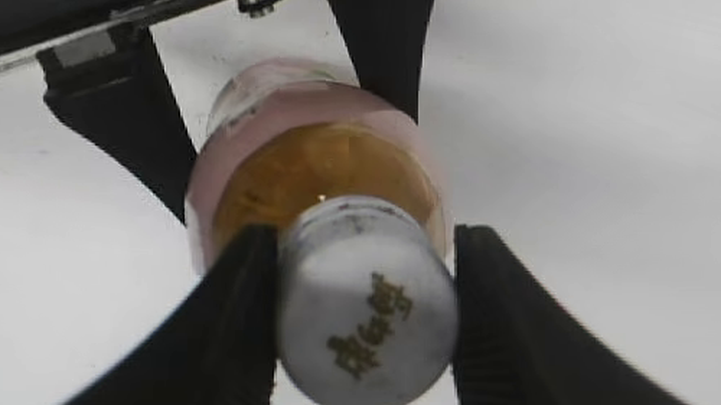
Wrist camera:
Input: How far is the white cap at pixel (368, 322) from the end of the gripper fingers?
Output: 0.011m
